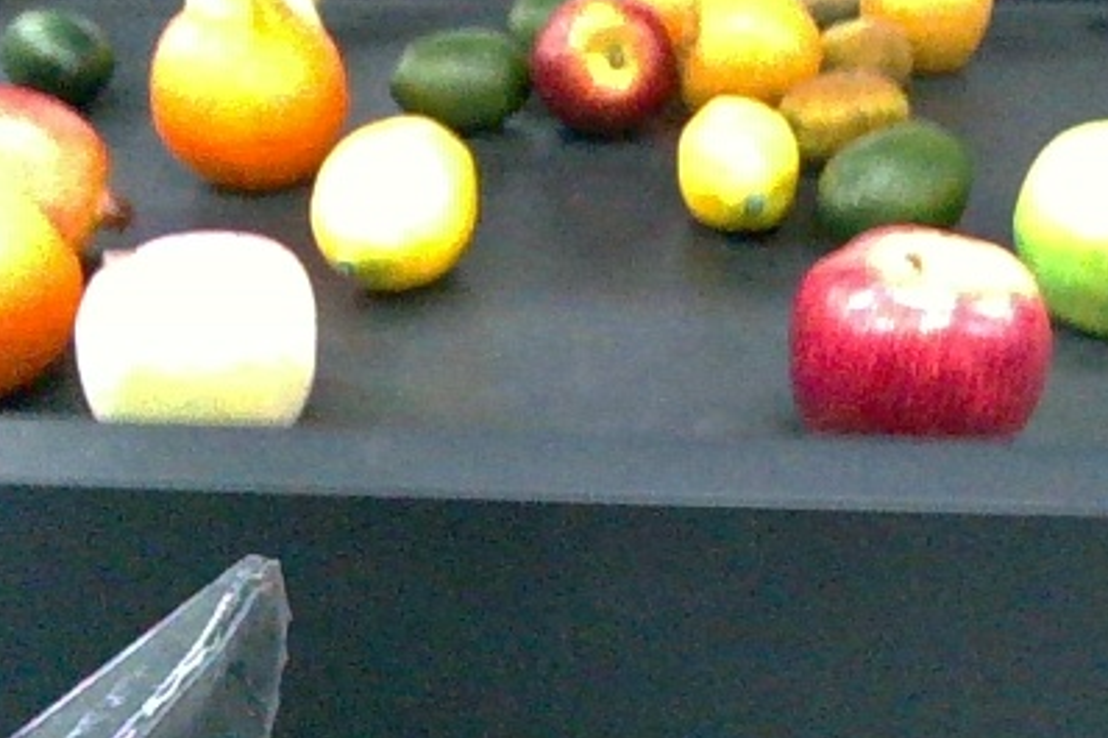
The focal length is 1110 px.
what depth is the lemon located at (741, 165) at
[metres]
about 0.512 metres
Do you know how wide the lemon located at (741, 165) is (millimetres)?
about 58 millimetres
